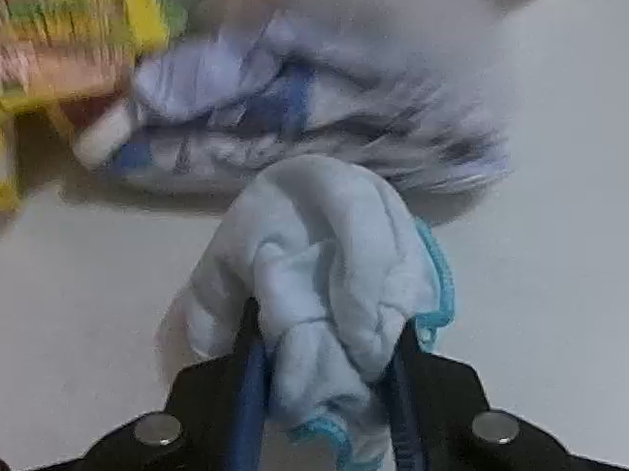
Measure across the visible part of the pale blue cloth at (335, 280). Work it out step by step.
Physical span ≈ 5.0 cm
Opposite edges: (268, 400), (390, 184)
Span in pixels = √((390 - 268)² + (400 - 184)²) = 248 px
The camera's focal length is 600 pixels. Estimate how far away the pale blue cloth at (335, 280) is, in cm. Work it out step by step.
Depth = focal length × physical span / span in pixels = 600 × 5.0 / 248 = 12.1 cm
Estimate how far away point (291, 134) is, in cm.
16.2
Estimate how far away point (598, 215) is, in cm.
17.1
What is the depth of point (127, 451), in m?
0.072
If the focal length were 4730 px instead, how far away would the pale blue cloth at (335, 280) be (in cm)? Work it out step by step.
Depth = focal length × physical span / span in pixels = 4730 × 5.0 / 248 = 95.4 cm
